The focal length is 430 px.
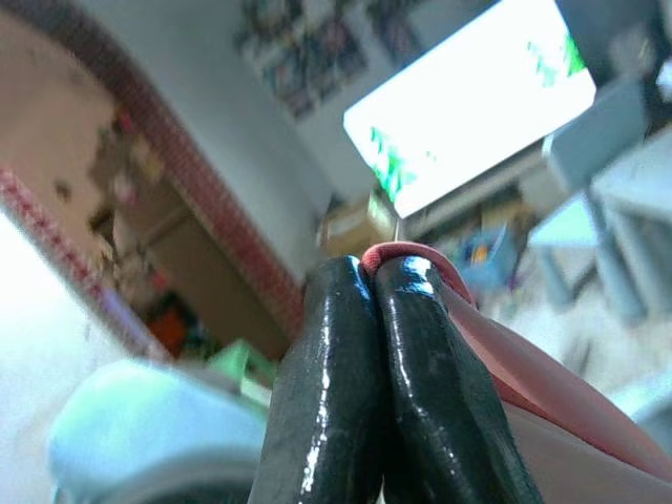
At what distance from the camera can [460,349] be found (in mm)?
63

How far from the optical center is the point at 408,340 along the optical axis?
2.49 inches

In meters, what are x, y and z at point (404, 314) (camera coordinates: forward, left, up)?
(0.068, -0.010, -0.010)

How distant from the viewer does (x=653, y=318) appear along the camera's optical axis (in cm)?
110.8

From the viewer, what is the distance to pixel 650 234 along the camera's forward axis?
1.019 m

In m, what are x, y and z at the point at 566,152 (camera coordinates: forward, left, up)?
(1.066, -0.564, 0.247)

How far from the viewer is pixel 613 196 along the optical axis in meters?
0.998

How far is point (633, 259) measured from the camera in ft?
3.491

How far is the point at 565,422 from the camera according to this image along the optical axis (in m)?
0.106

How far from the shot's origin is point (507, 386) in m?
0.105

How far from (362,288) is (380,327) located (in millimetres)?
11

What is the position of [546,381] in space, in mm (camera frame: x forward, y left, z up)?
(111, -53, -34)

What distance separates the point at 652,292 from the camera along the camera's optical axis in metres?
1.068
